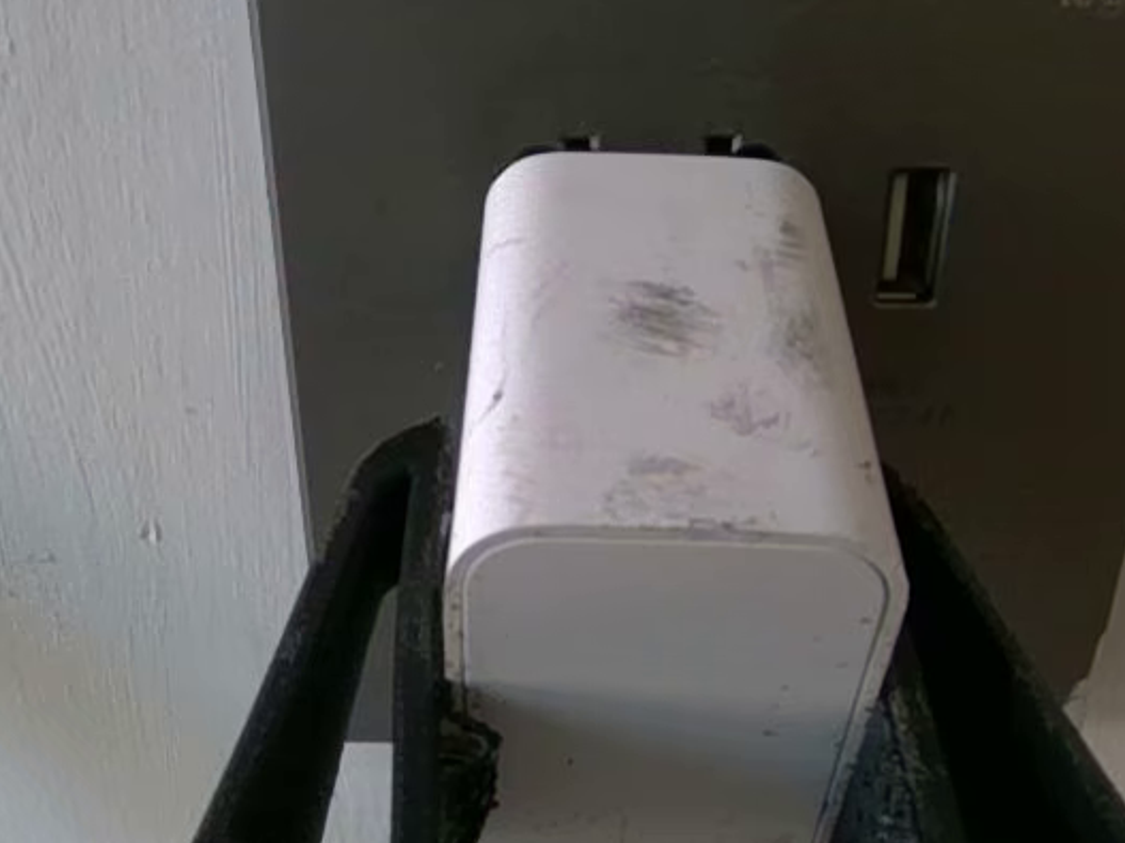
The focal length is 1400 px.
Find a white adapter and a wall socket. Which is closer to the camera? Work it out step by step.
White adapter: pixel (671, 521), depth: about 8.6 cm
Wall socket: pixel (965, 58), depth: about 11.7 cm
Comparison: 8.6 < 11.7
Answer: white adapter
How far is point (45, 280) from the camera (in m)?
0.141
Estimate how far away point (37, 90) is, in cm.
13.1
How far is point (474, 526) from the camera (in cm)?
8.8
